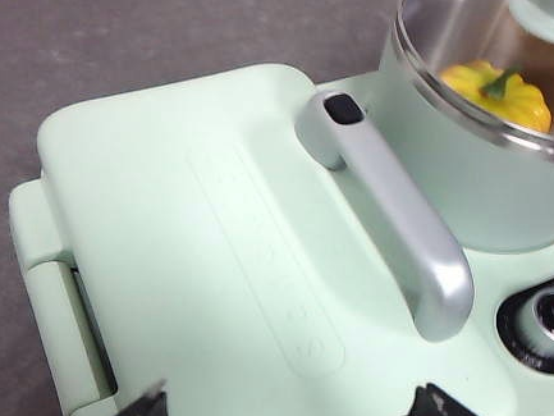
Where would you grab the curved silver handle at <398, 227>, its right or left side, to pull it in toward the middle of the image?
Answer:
left
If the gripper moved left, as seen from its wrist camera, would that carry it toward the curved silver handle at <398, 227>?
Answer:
no
